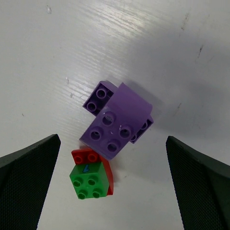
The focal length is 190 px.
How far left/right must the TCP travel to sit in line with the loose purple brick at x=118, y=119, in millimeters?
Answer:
Right 5mm.
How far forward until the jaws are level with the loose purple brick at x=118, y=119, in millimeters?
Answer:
6mm.
